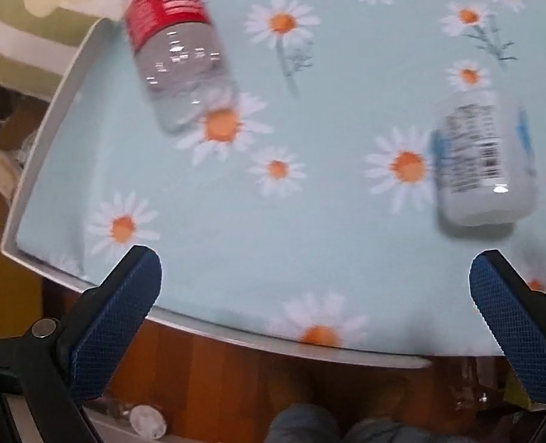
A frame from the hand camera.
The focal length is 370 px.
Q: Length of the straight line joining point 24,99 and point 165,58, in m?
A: 0.891
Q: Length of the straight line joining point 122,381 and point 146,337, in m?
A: 0.170
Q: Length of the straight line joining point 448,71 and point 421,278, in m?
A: 0.168
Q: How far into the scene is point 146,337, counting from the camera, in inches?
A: 37.8
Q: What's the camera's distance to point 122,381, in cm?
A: 93.7
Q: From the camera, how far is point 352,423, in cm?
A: 86.4
